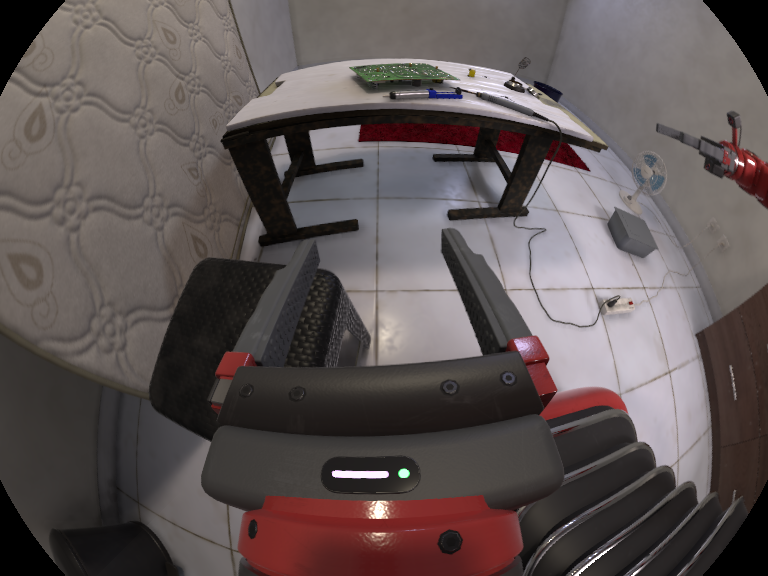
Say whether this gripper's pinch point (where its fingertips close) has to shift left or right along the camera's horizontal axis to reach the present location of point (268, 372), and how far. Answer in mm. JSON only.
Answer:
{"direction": "left", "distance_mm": 28}

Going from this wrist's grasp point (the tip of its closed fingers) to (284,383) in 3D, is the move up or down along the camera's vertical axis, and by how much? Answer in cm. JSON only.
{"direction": "down", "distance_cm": 5.3}

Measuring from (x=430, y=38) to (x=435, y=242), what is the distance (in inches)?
108.99

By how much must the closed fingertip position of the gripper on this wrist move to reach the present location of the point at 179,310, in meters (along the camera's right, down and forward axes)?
(-0.348, 0.067, 0.181)

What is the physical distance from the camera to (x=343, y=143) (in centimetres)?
115.9

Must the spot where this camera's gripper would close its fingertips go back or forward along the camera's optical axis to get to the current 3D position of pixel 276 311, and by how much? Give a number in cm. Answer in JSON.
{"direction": "back", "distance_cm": 6.3}

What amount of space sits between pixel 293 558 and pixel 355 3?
3.29m

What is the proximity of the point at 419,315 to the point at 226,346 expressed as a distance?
50.3cm

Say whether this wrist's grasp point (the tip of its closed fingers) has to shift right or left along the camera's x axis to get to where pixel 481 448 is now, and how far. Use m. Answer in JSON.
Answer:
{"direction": "right", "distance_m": 0.023}

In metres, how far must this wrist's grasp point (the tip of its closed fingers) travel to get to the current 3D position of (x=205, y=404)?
0.33

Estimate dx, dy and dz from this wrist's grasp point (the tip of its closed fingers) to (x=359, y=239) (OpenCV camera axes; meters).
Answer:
(-0.077, -0.131, 0.671)

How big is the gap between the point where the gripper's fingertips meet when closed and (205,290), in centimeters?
36.2

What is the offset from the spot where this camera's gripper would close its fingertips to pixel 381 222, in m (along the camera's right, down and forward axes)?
(-0.005, -0.198, 0.709)

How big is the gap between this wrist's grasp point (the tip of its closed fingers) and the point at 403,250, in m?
0.66

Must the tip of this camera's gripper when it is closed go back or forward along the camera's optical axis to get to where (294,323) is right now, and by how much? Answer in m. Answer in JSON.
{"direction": "back", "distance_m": 0.051}

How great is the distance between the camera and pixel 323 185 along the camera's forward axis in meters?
0.98

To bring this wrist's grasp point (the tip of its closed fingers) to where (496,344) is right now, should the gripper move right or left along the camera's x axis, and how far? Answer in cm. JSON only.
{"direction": "right", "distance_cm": 4.2}

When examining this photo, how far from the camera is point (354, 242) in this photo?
0.83 m

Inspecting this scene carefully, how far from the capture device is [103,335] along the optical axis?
26.5 centimetres

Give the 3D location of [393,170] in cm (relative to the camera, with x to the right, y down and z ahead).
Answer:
(4.1, -50.3, 103.1)
